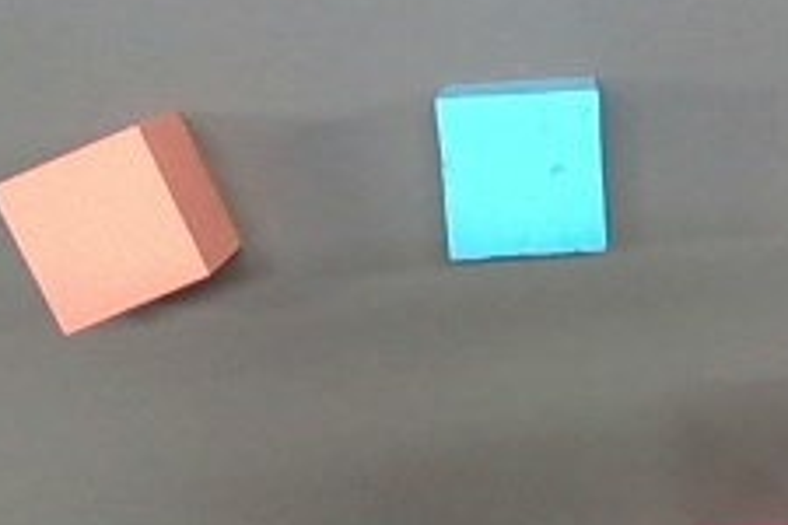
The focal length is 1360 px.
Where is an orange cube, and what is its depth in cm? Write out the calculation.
Position in the image: (120, 218)
Endpoints: (29, 262), (215, 182)
Size in pixels = √((215 − 29)² + (262 − 182)²) = 202 px
Real size ≈ 7.7 cm
Depth = focal length × real size ÷ size in pixels = 1360 × 7.7 ÷ 202 = 51.8 cm
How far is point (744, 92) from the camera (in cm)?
54.6
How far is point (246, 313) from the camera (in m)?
0.562
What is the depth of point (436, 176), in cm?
55.0
